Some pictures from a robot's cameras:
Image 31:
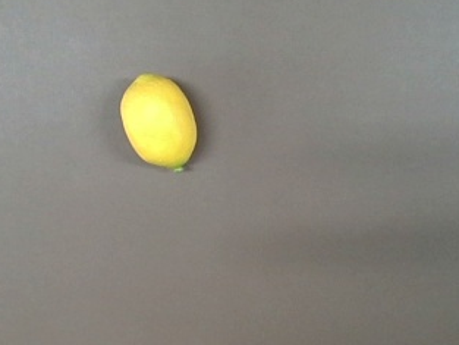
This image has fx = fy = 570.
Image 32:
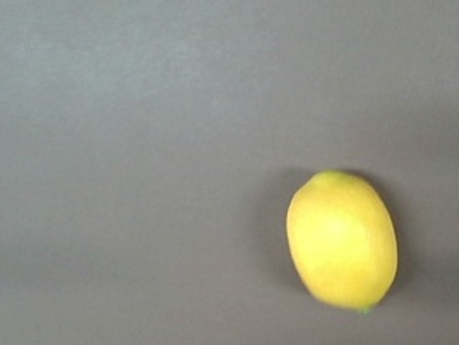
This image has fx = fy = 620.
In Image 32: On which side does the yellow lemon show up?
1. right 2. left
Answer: 1.
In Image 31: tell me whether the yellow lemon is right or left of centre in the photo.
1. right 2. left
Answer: 2.
